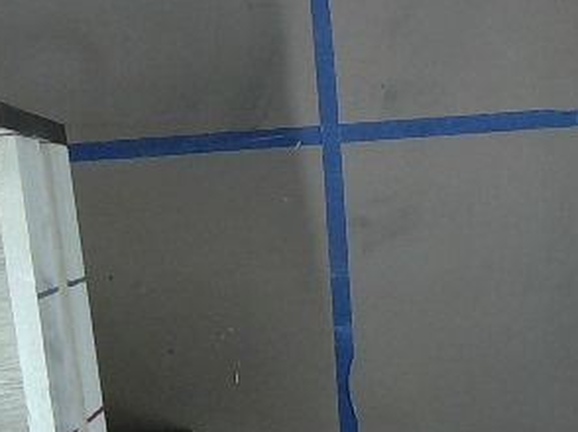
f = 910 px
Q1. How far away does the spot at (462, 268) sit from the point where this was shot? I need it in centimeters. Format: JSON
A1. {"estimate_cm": 47.5}

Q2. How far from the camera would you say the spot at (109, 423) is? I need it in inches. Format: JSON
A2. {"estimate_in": 19.3}

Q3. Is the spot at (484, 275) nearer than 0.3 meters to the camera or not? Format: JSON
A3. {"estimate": false}

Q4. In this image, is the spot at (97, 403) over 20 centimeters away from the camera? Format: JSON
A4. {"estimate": true}

